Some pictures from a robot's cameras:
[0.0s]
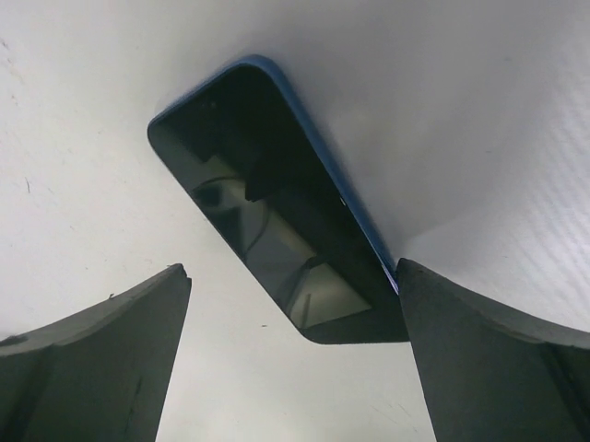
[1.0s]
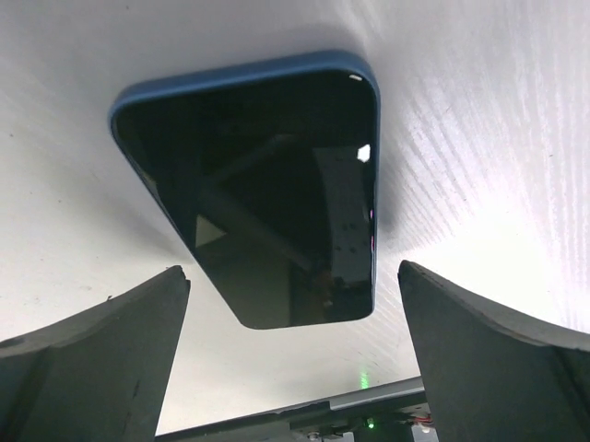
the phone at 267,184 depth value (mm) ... 114
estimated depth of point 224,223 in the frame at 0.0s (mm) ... 171
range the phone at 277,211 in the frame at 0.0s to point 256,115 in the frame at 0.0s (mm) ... 43
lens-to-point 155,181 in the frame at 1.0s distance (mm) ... 112
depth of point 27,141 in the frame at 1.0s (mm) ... 104
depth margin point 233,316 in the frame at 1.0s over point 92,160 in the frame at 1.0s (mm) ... 87
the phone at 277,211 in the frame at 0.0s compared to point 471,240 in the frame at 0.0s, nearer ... point 471,240 in the frame at 0.0s
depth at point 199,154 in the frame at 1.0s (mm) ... 104
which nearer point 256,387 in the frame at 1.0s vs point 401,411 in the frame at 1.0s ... point 256,387 in the frame at 1.0s
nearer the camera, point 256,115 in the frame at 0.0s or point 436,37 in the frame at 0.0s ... point 436,37 in the frame at 0.0s
